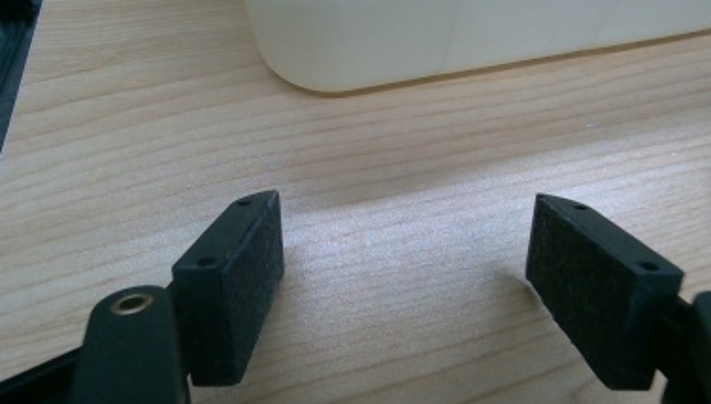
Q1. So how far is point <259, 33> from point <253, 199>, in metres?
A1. Approximately 0.062 m.

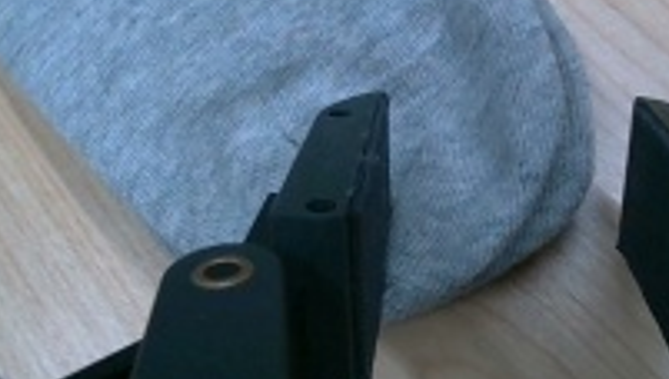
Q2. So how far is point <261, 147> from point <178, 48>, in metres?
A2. Approximately 0.023 m.

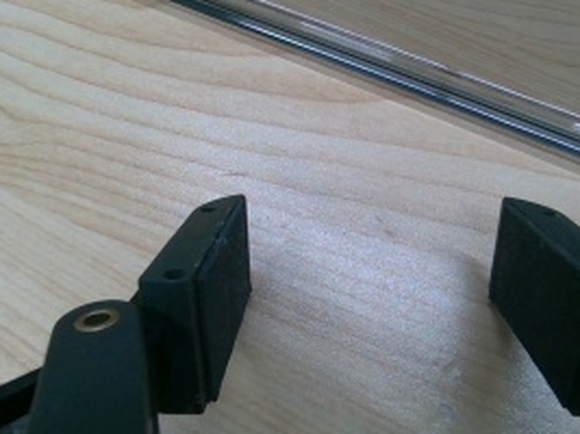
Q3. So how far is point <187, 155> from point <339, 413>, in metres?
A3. Approximately 0.075 m.

